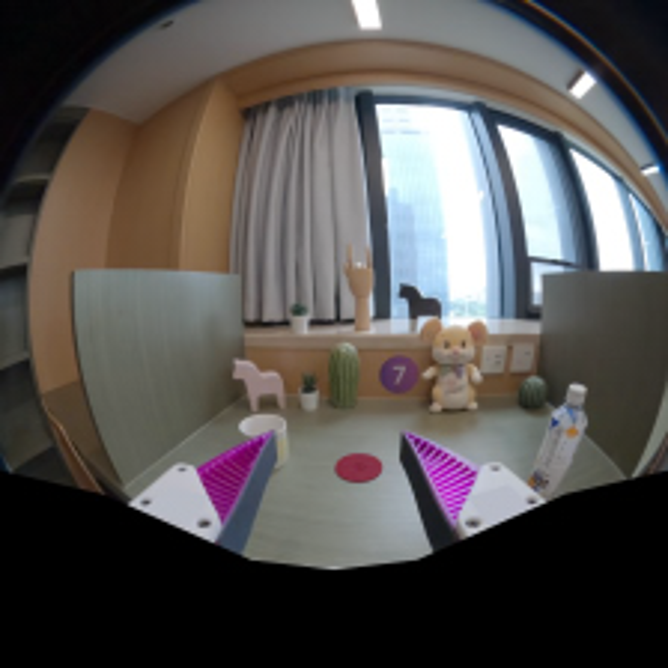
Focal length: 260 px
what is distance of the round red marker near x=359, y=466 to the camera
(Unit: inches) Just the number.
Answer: 17.8
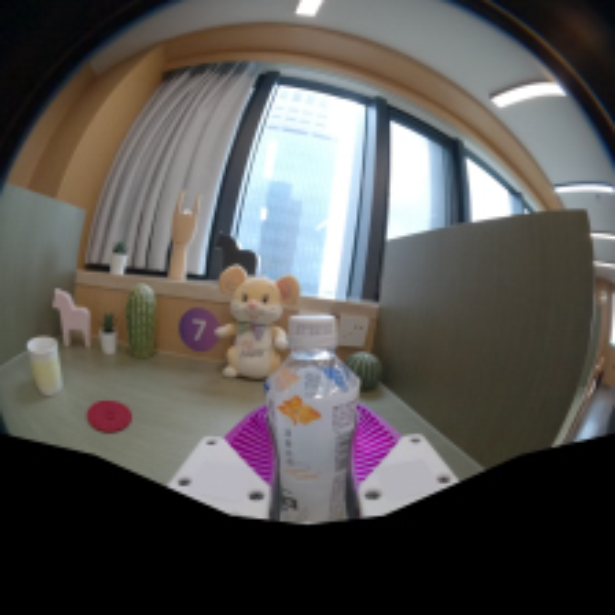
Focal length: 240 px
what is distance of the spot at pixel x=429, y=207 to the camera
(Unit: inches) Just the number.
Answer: 55.2
